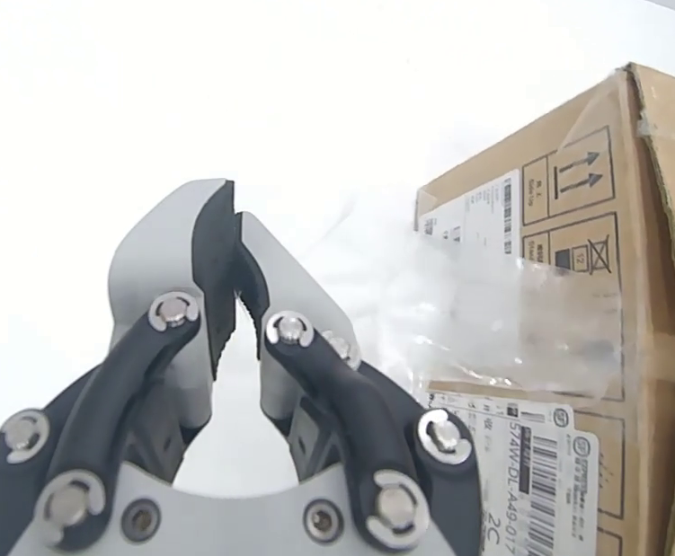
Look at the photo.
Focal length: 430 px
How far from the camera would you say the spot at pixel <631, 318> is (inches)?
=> 6.9 inches
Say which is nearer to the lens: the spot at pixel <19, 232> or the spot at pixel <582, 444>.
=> the spot at pixel <582, 444>
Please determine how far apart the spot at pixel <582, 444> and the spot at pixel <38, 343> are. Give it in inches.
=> 10.5 inches
